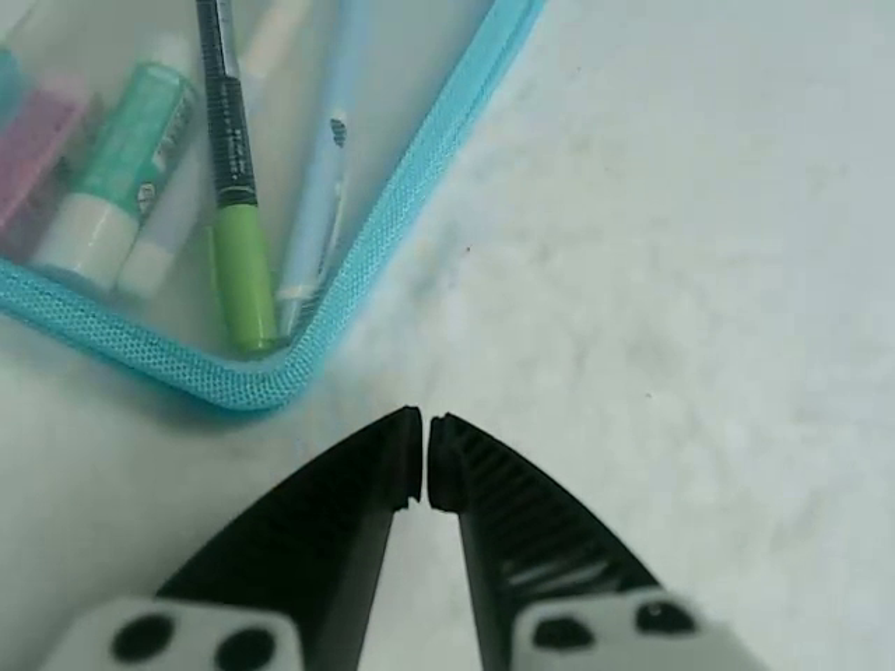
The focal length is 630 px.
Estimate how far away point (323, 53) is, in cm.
22.4
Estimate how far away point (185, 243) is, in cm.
19.0
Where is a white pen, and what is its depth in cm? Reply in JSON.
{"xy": [169, 227], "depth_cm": 19.1}
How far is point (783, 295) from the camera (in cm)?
20.2
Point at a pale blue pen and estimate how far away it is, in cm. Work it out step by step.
Location: (318, 213)
Edges: (308, 165), (345, 173)
Apparent size = sqrt((345 - 308)^2 + (173 - 165)^2) = 38 px
True size ≈ 1.2 cm
Depth = focal length * true size / apparent size = 630 * 1.2 / 38 = 19.9 cm
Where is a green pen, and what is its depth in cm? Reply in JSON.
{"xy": [238, 236], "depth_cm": 18.1}
